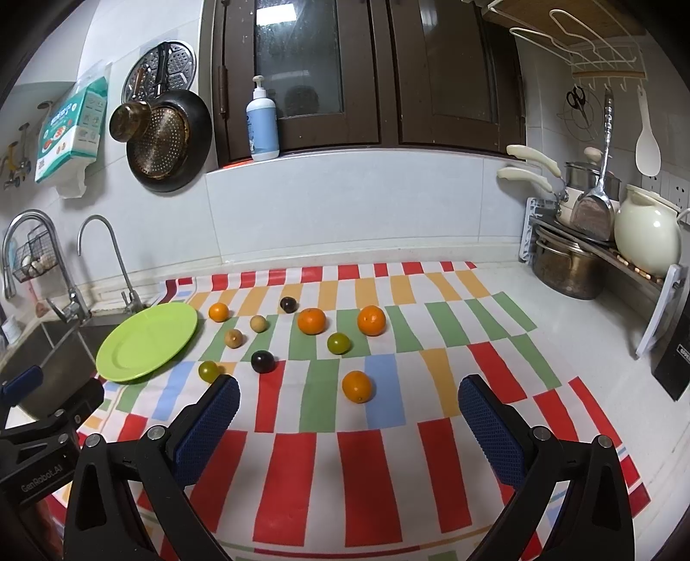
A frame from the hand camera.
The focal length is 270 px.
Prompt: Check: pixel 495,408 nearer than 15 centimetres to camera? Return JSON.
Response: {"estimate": true}

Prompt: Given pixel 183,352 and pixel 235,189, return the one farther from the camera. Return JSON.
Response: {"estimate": "pixel 235,189"}

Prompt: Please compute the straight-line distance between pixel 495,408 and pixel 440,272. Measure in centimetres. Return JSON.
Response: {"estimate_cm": 48.4}

